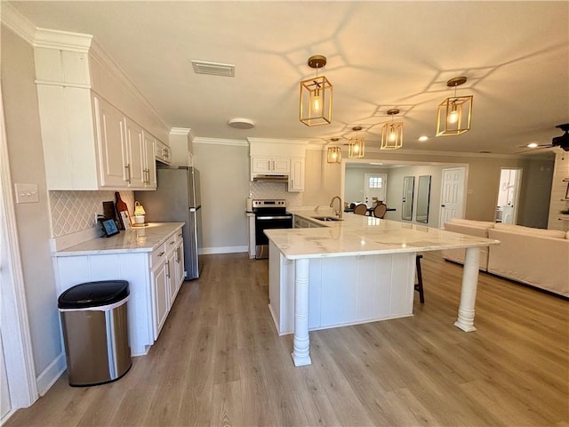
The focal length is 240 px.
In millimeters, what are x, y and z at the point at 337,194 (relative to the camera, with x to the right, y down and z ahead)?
(1242, -449, 5535)

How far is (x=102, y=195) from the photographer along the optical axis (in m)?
2.41

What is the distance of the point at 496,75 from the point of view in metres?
2.11

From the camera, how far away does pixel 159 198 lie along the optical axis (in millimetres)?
3256

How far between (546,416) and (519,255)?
2668 mm

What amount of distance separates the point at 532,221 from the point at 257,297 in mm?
9021

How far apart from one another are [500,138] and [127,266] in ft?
20.9

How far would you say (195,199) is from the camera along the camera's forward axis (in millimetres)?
3537

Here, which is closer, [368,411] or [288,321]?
[368,411]

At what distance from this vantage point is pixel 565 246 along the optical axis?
286 cm

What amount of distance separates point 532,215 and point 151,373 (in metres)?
10.1

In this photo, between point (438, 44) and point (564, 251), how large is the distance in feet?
10.2

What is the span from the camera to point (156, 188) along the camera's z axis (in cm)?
305

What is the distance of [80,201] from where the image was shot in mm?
2018

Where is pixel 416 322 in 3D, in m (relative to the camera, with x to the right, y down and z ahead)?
(1.34, 1.11, 2.40)

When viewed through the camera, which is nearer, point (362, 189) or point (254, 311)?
point (254, 311)

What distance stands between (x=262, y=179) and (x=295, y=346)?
134 inches

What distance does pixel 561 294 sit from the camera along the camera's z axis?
290 centimetres

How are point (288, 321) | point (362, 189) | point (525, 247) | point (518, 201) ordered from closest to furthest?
point (288, 321)
point (525, 247)
point (518, 201)
point (362, 189)

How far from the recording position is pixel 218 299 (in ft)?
9.45

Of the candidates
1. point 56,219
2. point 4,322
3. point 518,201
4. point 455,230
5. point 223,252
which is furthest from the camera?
point 518,201

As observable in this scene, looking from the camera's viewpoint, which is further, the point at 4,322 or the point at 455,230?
the point at 455,230

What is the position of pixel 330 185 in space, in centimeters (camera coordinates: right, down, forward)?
(106, -65, 546)
